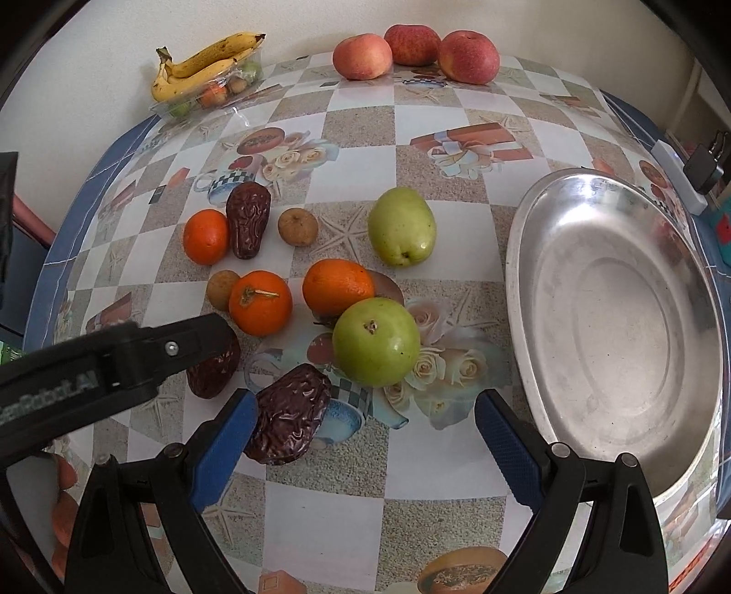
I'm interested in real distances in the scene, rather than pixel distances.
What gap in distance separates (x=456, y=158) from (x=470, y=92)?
0.442ft

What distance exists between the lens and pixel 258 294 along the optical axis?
0.138 metres

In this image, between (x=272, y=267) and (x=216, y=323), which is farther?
(x=272, y=267)

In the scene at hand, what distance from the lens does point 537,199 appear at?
0.444ft

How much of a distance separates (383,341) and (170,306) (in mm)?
177

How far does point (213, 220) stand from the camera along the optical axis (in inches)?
6.44

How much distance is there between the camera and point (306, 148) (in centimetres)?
21.5

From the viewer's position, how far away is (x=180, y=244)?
0.202m

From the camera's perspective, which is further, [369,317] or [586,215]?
[586,215]

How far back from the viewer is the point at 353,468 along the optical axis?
5.18 inches

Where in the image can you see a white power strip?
(681, 177)

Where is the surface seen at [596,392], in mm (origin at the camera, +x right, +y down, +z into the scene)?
(143, 48, 123)

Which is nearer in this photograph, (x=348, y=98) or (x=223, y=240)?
(x=223, y=240)

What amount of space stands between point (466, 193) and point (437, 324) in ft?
0.333

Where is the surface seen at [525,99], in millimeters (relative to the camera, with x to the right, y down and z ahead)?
(189, -252, 215)

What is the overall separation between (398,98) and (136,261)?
310mm

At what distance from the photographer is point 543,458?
0.203ft

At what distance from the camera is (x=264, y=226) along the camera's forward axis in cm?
17.9

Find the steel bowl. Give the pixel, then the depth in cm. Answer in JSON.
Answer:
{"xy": [516, 256], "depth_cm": 12.4}
